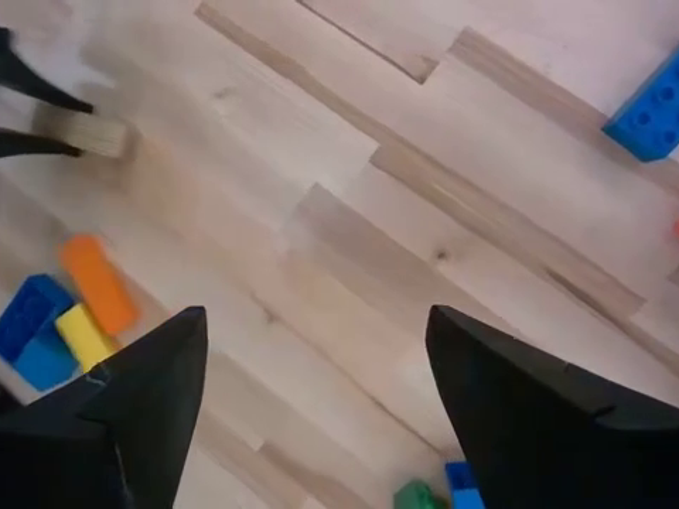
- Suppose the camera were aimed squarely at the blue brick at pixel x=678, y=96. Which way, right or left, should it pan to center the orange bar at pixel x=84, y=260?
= left
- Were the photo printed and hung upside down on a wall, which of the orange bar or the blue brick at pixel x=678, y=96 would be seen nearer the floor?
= the blue brick
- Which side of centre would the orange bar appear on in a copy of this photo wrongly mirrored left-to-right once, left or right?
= right
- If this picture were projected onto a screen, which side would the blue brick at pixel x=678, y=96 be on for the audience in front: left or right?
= right
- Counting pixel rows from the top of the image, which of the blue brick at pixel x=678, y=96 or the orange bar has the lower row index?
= the blue brick
